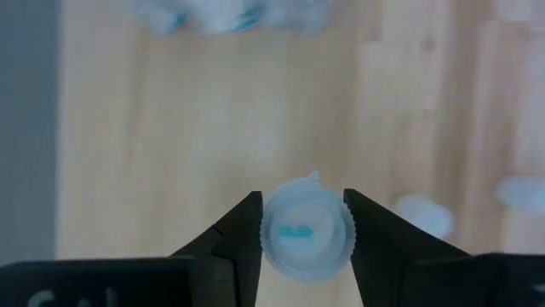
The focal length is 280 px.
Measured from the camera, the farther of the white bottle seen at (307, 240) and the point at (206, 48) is the point at (206, 48).
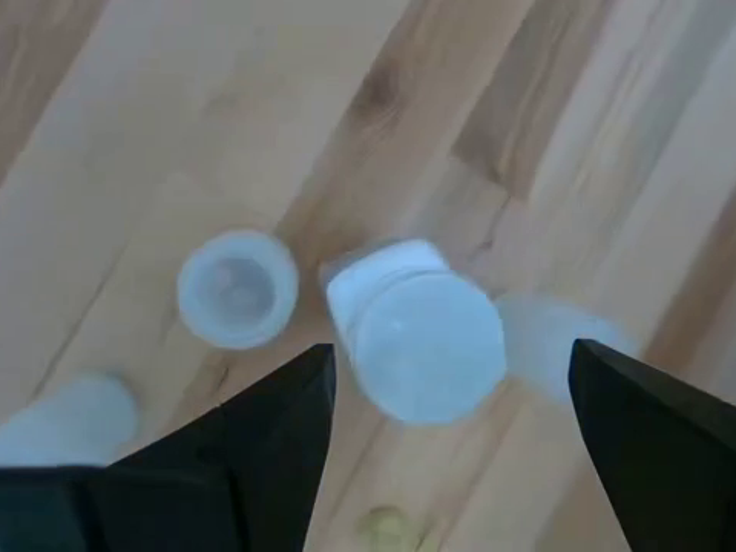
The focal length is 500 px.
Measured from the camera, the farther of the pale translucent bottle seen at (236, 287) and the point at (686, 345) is the point at (686, 345).
